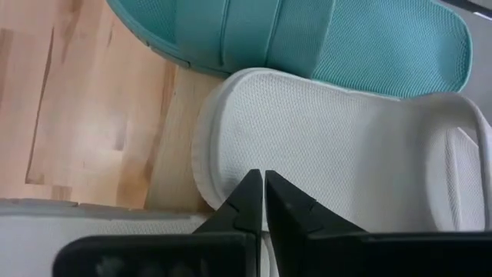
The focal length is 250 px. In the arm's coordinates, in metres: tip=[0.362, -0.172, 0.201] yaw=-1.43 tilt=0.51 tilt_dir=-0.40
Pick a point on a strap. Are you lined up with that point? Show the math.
Strap: at (304, 15)
Spot straight below the gripper: (208, 163)
Error right in the image ≈ 0.022 m
Error up in the image ≈ 0.081 m
Image right, in the arm's axes = (cos(yaw), sin(yaw)) = (cos(-1.43), sin(-1.43)) = (0.140, -0.990)
Image up, in the arm's axes = (-sin(yaw), cos(yaw)) = (0.990, 0.140)
Move = error right × image right + error up × image up = 0.022 × (0.140, -0.990) + 0.081 × (0.990, 0.140) = (0.083, -0.010) m
Target = tip + move = (0.362, -0.172) + (0.083, -0.010) = (0.445, -0.182) m
Distance to move = √(0.083² + (-0.010)²) = 0.084 m
Lined up (within 0.02 m)? 0.084 ≥ 0.02, so no
